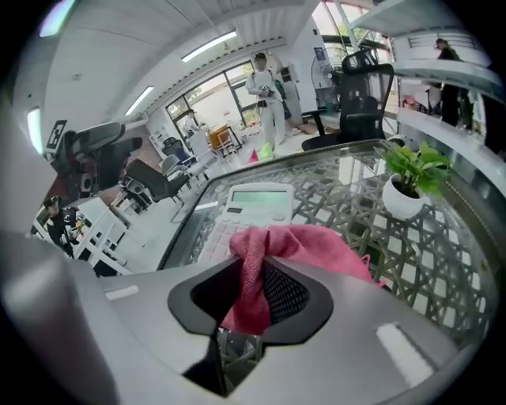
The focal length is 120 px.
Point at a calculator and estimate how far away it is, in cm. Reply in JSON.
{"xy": [254, 204], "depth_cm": 18.9}
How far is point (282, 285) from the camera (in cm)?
7.2
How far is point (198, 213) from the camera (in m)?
0.293
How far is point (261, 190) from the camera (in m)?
0.192
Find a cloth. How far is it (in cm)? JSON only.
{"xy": [313, 245], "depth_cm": 10.5}
